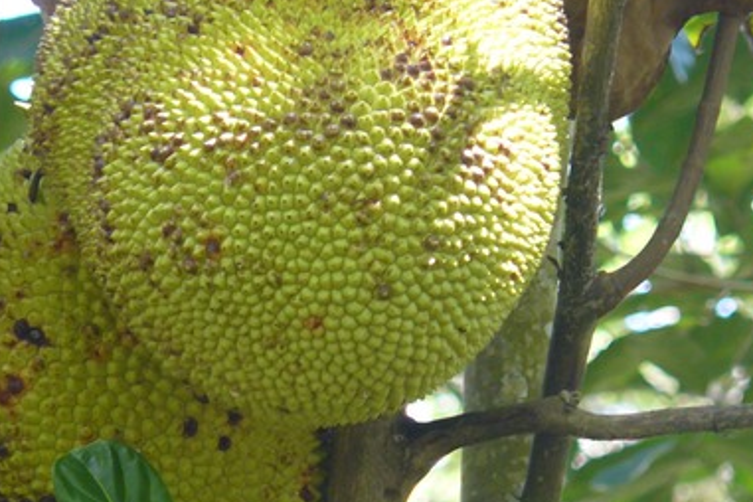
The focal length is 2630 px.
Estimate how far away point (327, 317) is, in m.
1.201
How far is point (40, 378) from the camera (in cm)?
134.4
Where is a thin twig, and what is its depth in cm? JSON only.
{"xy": [684, 180], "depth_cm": 136.0}
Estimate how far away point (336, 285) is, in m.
1.199
